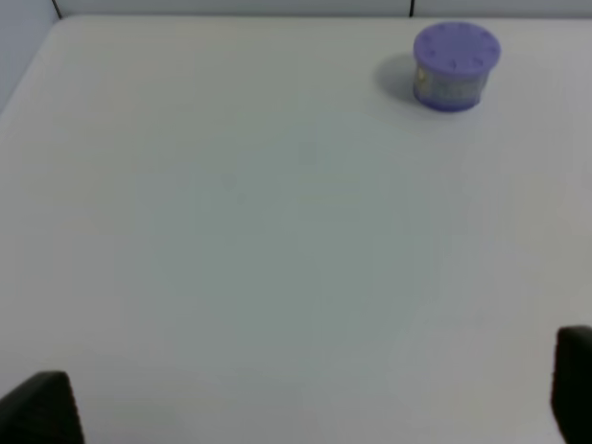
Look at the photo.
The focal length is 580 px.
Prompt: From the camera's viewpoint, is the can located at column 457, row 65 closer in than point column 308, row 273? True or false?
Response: false

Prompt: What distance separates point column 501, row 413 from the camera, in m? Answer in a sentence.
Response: Point column 501, row 413 has a depth from the camera of 0.365 meters.

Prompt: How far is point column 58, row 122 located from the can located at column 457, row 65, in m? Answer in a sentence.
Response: The 3D distance between point column 58, row 122 and the can located at column 457, row 65 comes to 0.374 meters.

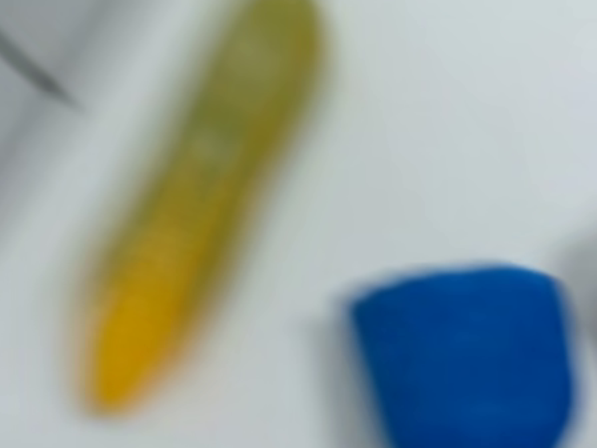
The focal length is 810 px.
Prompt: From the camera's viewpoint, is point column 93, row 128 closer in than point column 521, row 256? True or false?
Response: false

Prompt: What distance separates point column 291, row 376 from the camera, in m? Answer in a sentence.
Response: Point column 291, row 376 has a depth from the camera of 0.298 meters.

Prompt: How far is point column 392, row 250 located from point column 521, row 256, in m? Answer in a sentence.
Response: The 3D distance between point column 392, row 250 and point column 521, row 256 comes to 0.048 meters.

